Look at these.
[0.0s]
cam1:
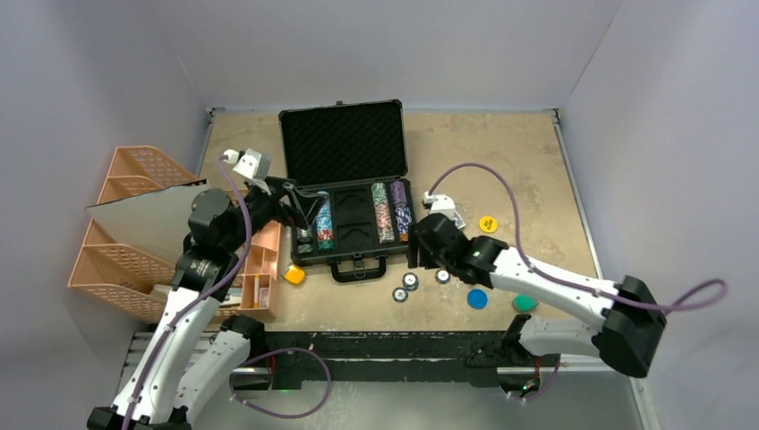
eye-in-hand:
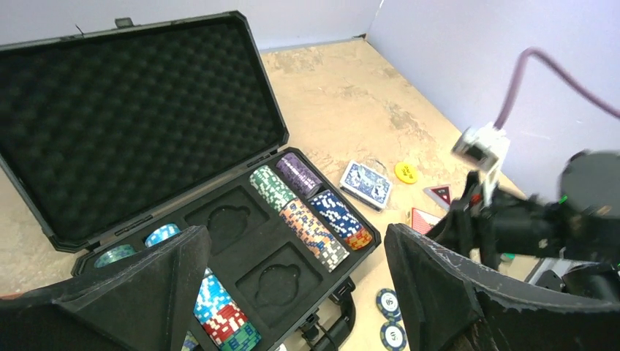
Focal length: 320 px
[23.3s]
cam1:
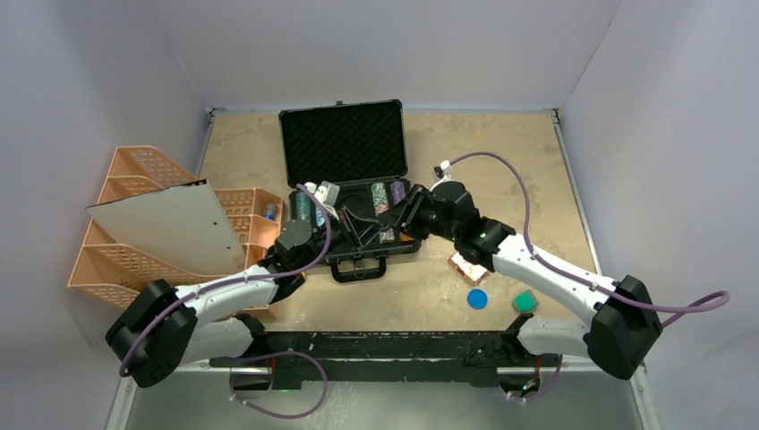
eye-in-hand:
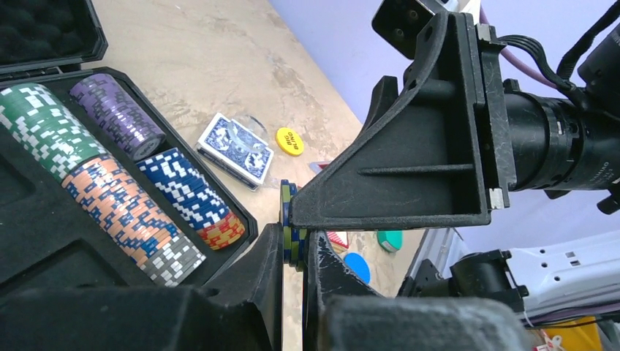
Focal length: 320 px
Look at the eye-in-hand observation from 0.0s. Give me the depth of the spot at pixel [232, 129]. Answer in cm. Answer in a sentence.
The camera is separated from the spot at pixel [232, 129] by 46.8 cm.
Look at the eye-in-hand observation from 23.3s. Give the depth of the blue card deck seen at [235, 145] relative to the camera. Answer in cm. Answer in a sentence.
The estimated depth of the blue card deck seen at [235, 145] from the camera is 38.7 cm.
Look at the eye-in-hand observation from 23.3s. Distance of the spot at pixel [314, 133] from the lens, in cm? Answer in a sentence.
The spot at pixel [314, 133] has a depth from the camera of 55.7 cm.
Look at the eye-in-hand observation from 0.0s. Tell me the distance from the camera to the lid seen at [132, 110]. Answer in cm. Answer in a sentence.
From the lens, the lid seen at [132, 110] is about 38.1 cm away.
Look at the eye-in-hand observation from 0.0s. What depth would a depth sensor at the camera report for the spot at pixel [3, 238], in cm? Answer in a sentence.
Relative to the camera, the spot at pixel [3, 238] sits at a depth of 36.1 cm.
